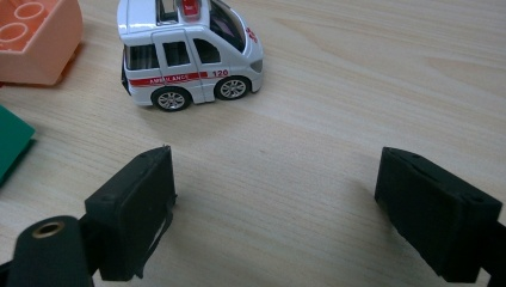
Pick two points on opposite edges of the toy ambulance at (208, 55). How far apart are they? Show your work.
Real size ≈ 5.8 cm
Edges: (123, 55), (263, 55)
Size in the image = 263 - 123 = 140 px
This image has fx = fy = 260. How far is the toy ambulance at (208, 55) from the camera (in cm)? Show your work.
Distance = focal length * real size / size in the image = 260 * 5.8 / 140 = 10.8 cm
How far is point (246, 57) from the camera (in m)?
0.109
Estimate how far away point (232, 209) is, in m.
0.100
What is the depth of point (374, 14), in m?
0.159
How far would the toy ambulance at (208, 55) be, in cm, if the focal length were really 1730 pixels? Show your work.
Distance = focal length * real size / size in the image = 1730 * 5.8 / 140 = 71.7 cm
